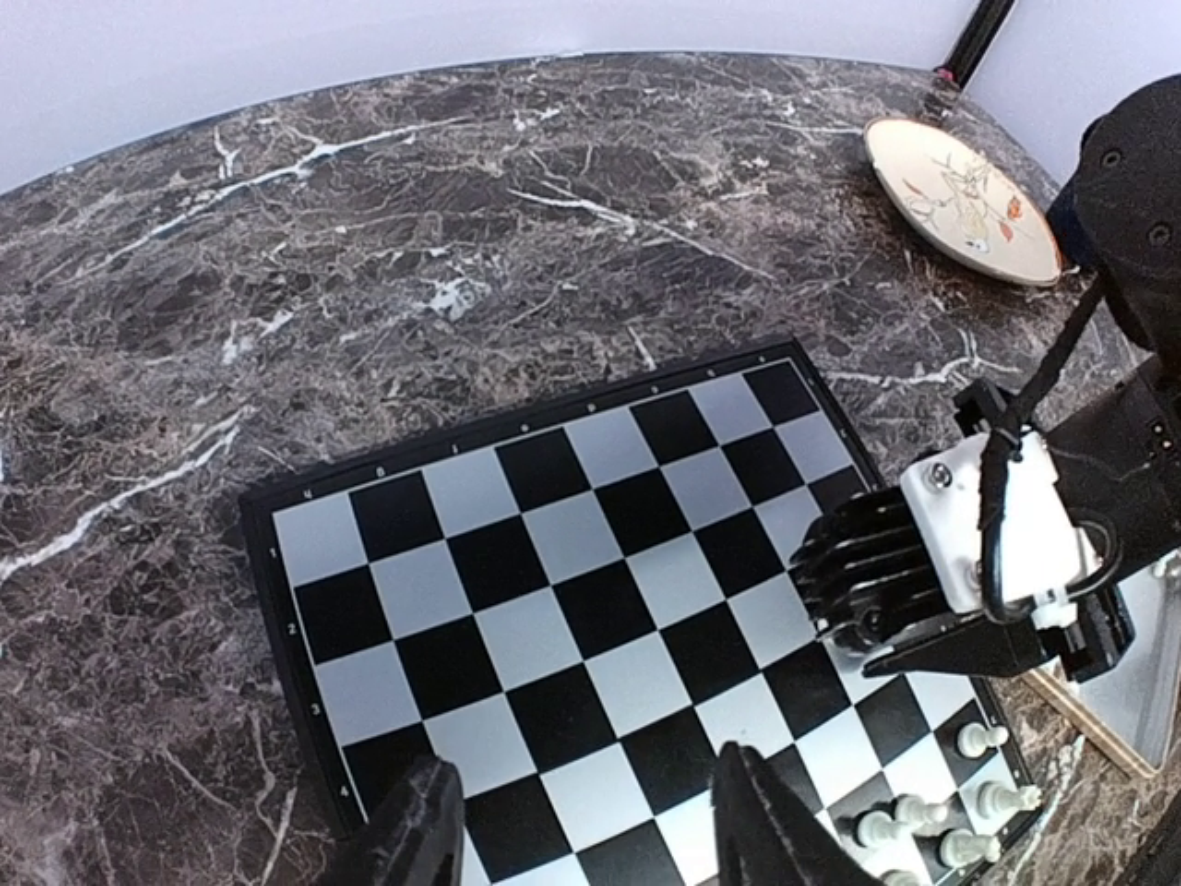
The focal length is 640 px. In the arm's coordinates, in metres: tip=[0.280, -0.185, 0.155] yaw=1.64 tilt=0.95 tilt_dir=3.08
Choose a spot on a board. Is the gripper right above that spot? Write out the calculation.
Board: pixel (543, 598)
Going straight down, the gripper lands at: (527, 780)
Error right in the image: about 0.006 m
Error up in the image: about 0.069 m
Image right, in the arm's axes = (cos(yaw), sin(yaw)) = (cos(1.64), sin(1.64)) = (-0.069, 0.998)
Image up, in the arm's axes = (-sin(yaw), cos(yaw)) = (-0.998, -0.069)
Move = error right * image right + error up * image up = 0.006 * (-0.069, 0.998) + 0.069 * (-0.998, -0.069) = (-0.069, 0.001) m
Target = tip + move = (0.280, -0.185) + (-0.069, 0.001) = (0.211, -0.184) m
Distance to move = sqrt((-0.069)^2 + 0.001^2) = 0.069 m
Lined up (within 0.02 m)? 0.069 >= 0.02, so no
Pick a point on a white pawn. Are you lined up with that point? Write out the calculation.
White pawn: pixel (973, 739)
Going straight down, the gripper lands at: (527, 780)
Error right in the image: about 0.192 m
Error up in the image: about -0.003 m
Image right, in the arm's axes = (cos(yaw), sin(yaw)) = (cos(1.64), sin(1.64)) = (-0.069, 0.998)
Image up, in the arm's axes = (-sin(yaw), cos(yaw)) = (-0.998, -0.069)
Move = error right * image right + error up * image up = 0.192 * (-0.069, 0.998) + (-0.003) * (-0.998, -0.069) = (-0.010, 0.192) m
Target = tip + move = (0.280, -0.185) + (-0.010, 0.192) = (0.270, 0.007) m
Distance to move = sqrt((-0.010)^2 + 0.192^2) = 0.192 m
Lined up (within 0.02 m)? 0.192 >= 0.02, so no
